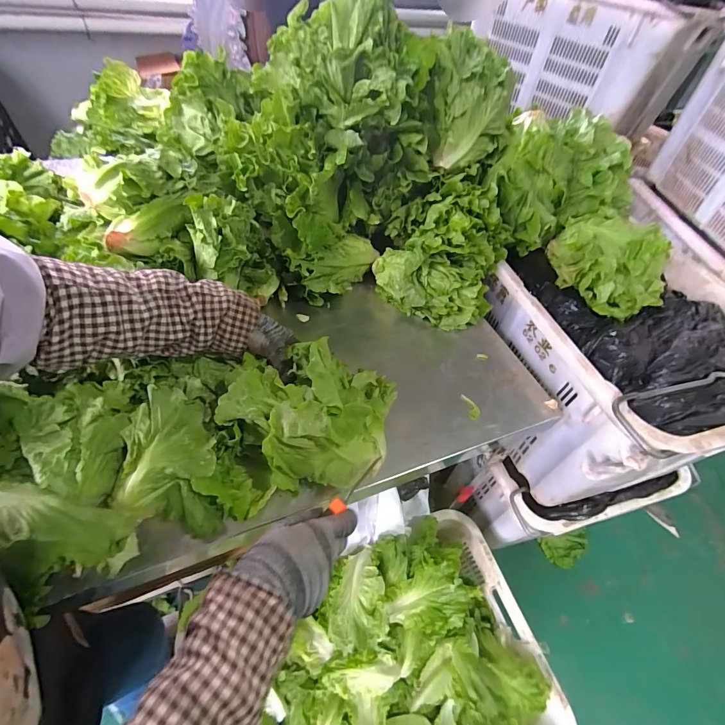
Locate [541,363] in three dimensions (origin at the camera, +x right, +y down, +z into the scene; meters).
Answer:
(0.330, 0.002, 0.664)

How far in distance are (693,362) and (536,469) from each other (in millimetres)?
331

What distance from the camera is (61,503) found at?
35.7 centimetres

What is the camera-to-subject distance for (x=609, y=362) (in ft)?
2.01

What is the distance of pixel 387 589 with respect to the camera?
67.1 cm

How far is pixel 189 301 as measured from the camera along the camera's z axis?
421mm

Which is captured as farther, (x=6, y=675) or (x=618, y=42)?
(x=618, y=42)

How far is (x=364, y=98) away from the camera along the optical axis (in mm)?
553

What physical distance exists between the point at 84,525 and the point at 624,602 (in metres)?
1.48

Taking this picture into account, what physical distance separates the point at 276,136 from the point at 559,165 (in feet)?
1.84

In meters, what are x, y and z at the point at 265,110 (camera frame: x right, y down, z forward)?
(-0.143, -0.371, 0.531)

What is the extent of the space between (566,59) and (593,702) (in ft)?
6.22

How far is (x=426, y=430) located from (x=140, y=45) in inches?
100.63

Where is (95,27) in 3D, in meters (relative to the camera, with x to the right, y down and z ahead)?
(-1.354, -1.699, 1.835)

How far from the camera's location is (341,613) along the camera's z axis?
63.2 cm

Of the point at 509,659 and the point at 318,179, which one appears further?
the point at 509,659

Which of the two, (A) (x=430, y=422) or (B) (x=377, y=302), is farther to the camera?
(B) (x=377, y=302)

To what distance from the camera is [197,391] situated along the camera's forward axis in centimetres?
44.2

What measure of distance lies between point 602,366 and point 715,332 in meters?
0.25

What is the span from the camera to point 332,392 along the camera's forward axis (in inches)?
16.70

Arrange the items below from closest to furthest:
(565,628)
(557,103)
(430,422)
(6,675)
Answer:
(6,675) → (430,422) → (565,628) → (557,103)

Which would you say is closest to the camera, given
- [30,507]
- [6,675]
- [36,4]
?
[6,675]

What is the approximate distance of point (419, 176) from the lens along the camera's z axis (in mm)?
684
